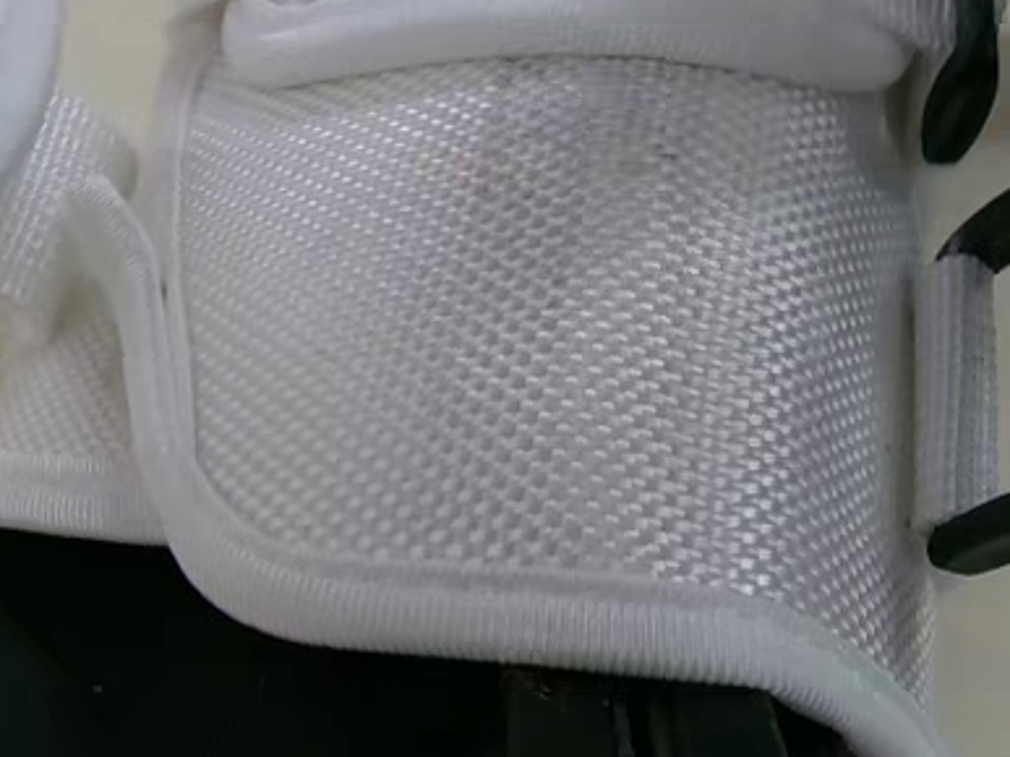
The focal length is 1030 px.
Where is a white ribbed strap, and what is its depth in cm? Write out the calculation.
Pixel: (953, 293)
Edge pixels: (956, 257), (956, 515)
Size in pixels = 515 - 257 = 258 px
Real size: about 2.3 cm
Depth = focal length * real size / size in pixels = 1030 * 2.3 / 258 = 9.2 cm
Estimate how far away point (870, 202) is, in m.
0.092
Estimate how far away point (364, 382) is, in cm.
7.8
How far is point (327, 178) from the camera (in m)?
0.090
